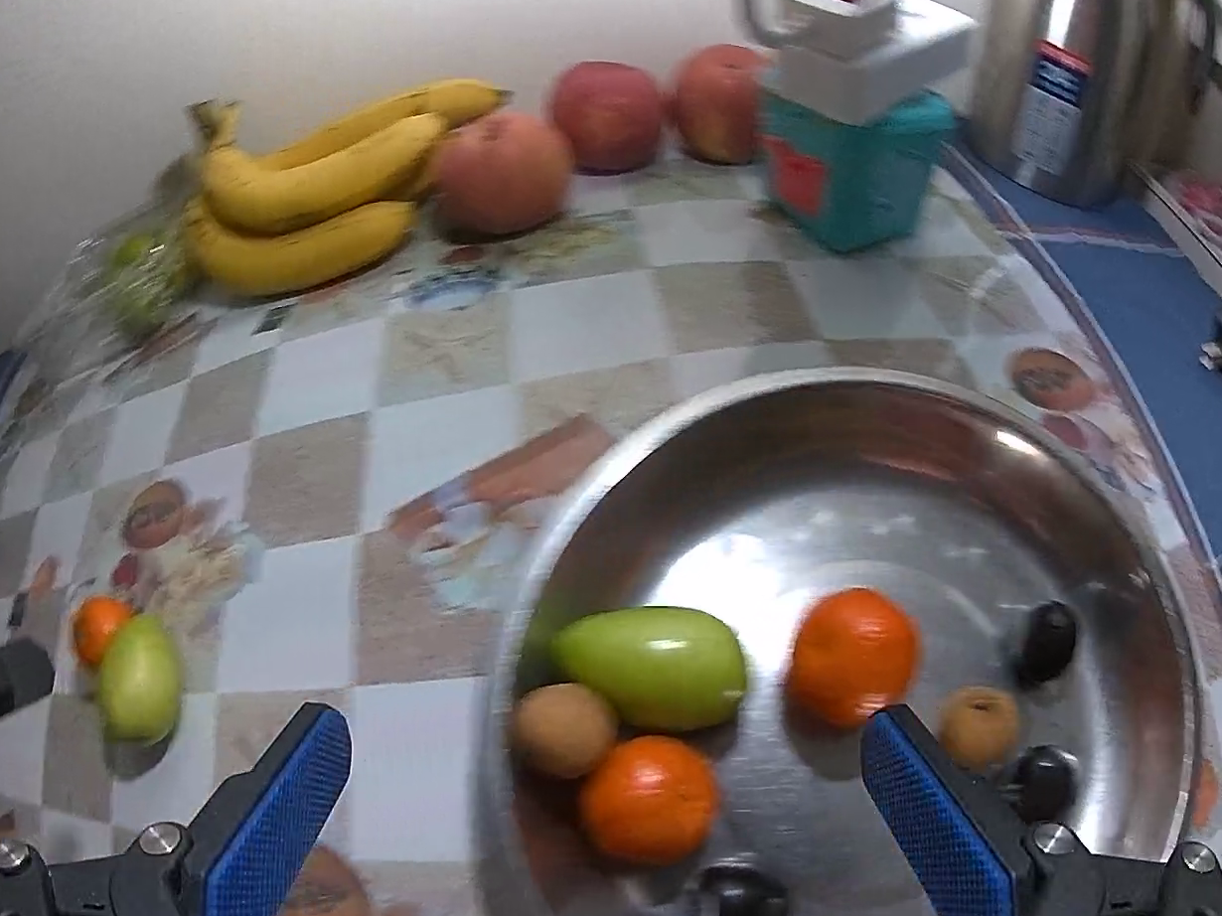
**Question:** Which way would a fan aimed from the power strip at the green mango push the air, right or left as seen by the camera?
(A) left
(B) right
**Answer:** A

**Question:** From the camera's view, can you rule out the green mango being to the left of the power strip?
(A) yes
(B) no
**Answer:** B

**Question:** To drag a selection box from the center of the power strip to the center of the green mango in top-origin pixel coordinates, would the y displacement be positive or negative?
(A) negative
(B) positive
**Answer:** B

